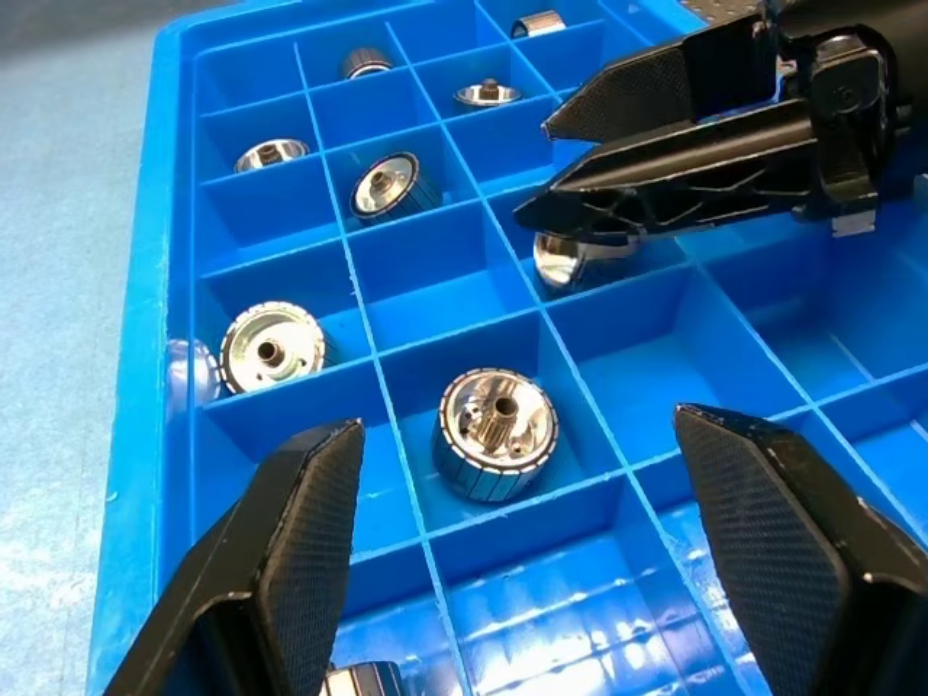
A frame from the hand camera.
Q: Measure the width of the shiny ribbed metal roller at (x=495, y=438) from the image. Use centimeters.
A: I'd estimate 4.0 cm.
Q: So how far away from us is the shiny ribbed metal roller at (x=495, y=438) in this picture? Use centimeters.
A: Looks like 17.1 cm.
